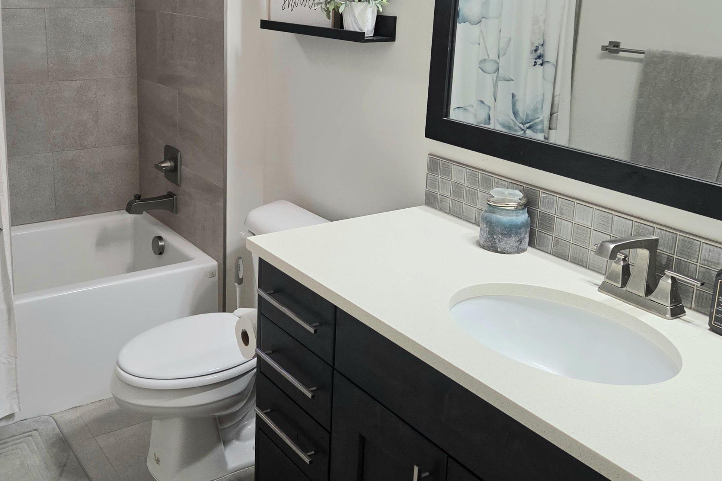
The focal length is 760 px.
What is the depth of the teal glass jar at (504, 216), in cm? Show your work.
Edge pixels: (504, 187), (504, 253)
True size ≈ 15.1 cm
Apparent size = 253 - 187 = 66 px
Distance = focal length * true size / apparent size = 760 * 15.1 / 66 = 173.9 cm
